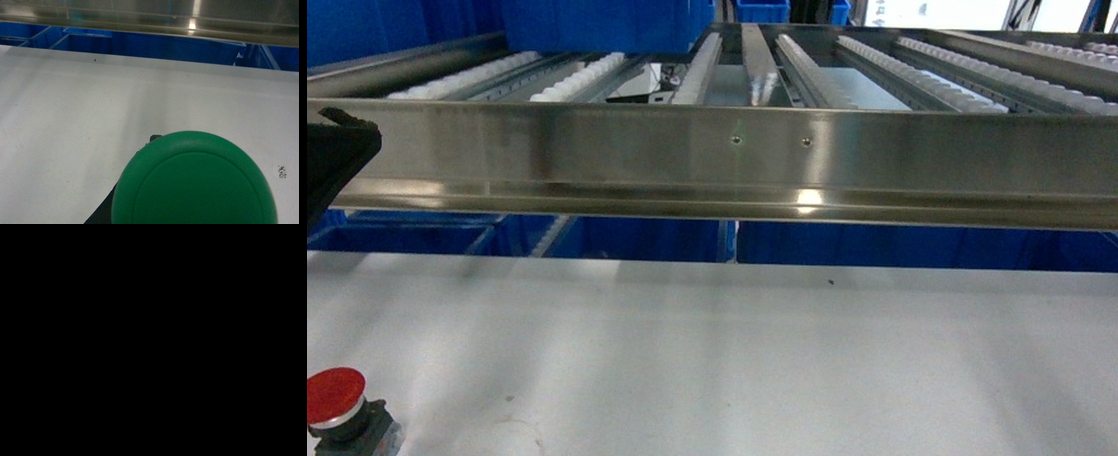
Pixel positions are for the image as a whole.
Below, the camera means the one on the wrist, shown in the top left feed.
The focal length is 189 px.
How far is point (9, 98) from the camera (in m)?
0.352
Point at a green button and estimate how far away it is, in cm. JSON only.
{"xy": [193, 182], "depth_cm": 6.4}
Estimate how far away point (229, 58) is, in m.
0.712
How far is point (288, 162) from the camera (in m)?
0.280
